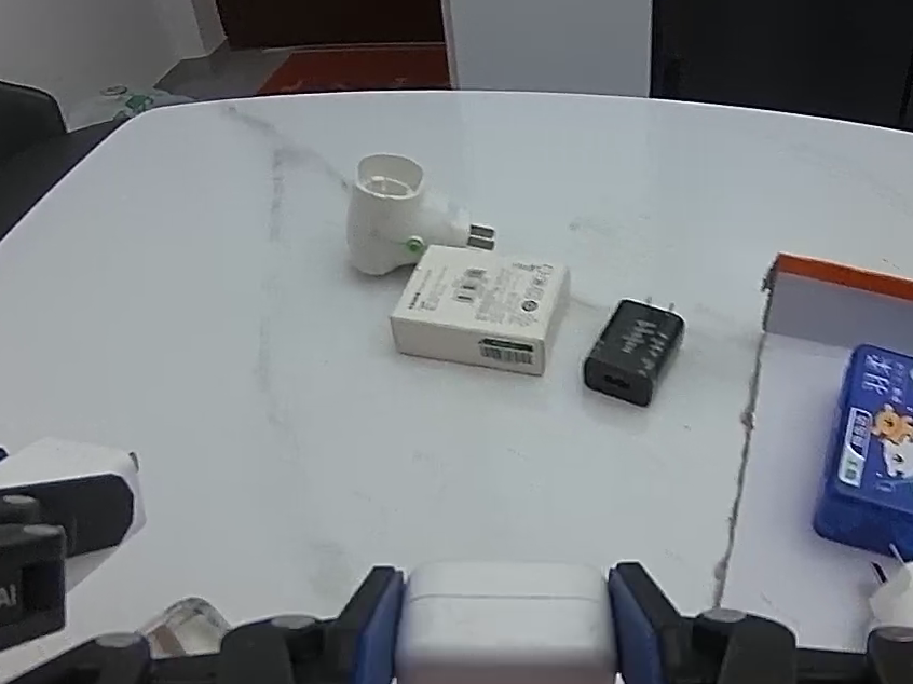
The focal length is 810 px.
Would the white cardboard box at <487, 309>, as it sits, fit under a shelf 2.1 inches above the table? yes
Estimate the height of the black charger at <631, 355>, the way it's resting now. 0.8 inches
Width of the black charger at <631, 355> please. 1.4 inches
